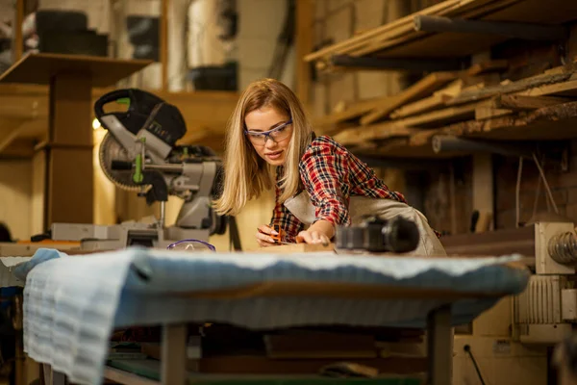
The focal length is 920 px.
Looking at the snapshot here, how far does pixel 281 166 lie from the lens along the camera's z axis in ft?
9.73

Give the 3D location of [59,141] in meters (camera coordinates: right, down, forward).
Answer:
(-1.19, -0.27, 4.78)

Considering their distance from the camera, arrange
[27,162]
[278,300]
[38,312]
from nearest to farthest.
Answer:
1. [278,300]
2. [38,312]
3. [27,162]

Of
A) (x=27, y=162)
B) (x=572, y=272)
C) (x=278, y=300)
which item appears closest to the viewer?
(x=278, y=300)

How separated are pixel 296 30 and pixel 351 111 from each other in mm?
2221

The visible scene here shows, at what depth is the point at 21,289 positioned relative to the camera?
3.99 m

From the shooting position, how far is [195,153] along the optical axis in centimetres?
427

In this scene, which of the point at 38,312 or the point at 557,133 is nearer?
the point at 38,312

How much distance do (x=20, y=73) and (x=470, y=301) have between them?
3.49m

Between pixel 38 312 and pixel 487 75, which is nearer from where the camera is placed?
pixel 38 312

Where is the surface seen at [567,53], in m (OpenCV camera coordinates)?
(1.28, -0.64, 4.22)

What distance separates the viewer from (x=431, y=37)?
4504mm

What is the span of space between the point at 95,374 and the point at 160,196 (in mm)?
2473

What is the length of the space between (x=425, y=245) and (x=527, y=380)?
3.79ft

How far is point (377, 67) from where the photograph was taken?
5.03 m

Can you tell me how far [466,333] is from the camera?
3764 mm

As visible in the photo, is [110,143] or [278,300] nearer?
[278,300]

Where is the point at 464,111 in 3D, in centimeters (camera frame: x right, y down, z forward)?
(80, -37, 417)

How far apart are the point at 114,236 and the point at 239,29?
3.79 meters

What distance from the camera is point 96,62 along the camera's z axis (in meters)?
4.66

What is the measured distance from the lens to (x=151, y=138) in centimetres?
412

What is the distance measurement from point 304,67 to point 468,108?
3.44 m

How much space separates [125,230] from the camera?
3.92m
